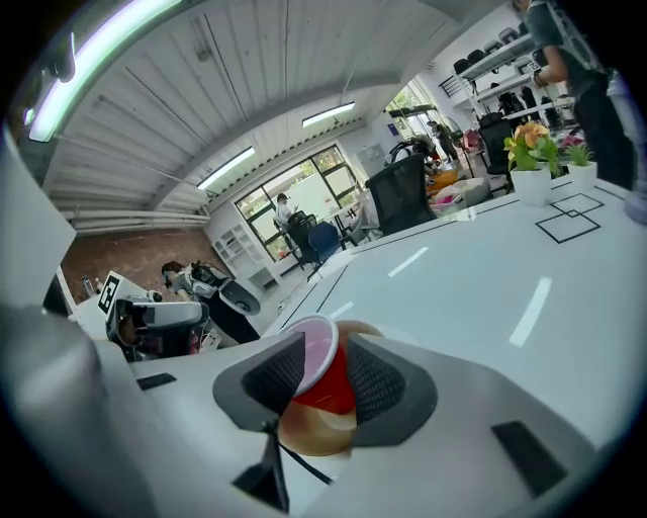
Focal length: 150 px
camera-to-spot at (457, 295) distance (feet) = 0.5
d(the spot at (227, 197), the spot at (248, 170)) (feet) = 3.1
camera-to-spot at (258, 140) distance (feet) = 8.2
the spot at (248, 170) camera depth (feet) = 11.3
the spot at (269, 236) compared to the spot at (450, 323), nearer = spot at (450, 323)
